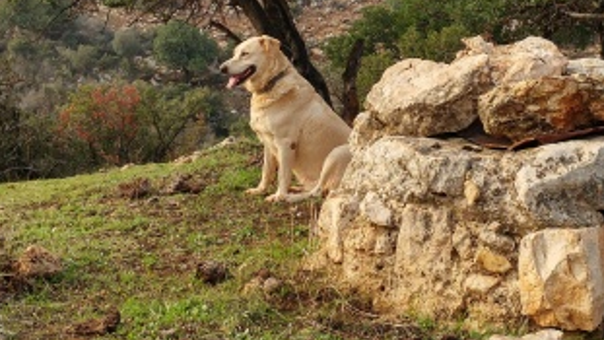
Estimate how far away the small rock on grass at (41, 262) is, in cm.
672.3
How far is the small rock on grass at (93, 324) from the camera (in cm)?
580.5
